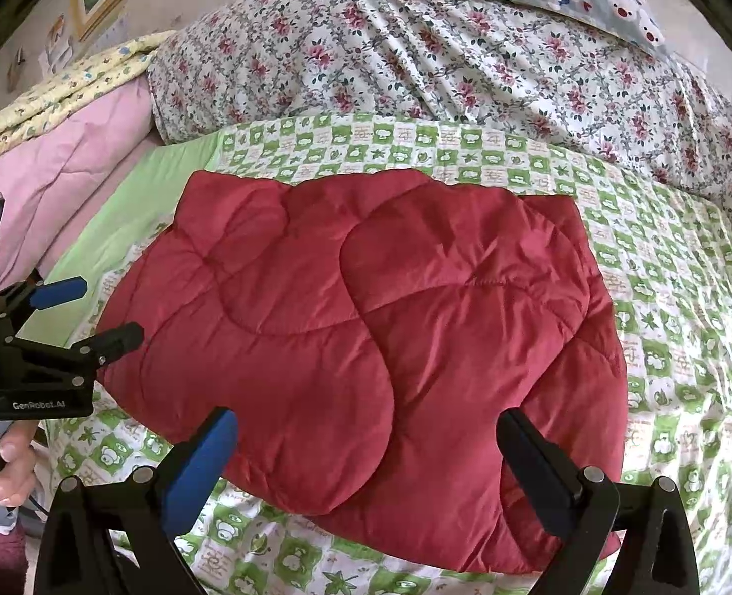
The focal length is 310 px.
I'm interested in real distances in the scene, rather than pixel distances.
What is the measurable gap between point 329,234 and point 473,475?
197 mm

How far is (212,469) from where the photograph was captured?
76mm

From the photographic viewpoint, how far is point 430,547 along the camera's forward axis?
0.117 m

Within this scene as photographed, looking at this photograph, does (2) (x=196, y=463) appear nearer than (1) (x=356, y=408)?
Yes

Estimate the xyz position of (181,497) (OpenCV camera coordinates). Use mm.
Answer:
(-48, 50, 56)

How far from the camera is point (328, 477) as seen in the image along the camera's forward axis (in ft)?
0.455

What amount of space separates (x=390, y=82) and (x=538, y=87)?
272mm

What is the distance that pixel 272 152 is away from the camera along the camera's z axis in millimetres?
578

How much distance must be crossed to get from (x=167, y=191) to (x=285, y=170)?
320 millimetres

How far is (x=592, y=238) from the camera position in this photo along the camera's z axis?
0.325 metres

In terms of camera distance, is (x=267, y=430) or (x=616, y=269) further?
(x=616, y=269)

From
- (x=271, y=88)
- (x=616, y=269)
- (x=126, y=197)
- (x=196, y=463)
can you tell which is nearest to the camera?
(x=196, y=463)

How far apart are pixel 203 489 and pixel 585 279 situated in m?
0.265

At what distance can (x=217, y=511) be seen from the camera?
20.4 centimetres

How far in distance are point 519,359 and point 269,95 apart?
2.191 feet

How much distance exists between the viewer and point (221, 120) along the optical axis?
0.607 m

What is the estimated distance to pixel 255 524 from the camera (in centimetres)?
19.8

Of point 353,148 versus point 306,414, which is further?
point 353,148

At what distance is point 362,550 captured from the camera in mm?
161

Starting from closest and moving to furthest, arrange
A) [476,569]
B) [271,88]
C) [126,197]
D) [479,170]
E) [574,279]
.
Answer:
[476,569], [574,279], [479,170], [271,88], [126,197]

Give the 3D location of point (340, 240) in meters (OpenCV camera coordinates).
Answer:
(-0.020, -0.044, 0.239)

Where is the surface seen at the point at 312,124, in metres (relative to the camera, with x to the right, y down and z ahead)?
(-0.106, -0.347, 0.544)

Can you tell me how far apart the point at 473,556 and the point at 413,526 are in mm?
41
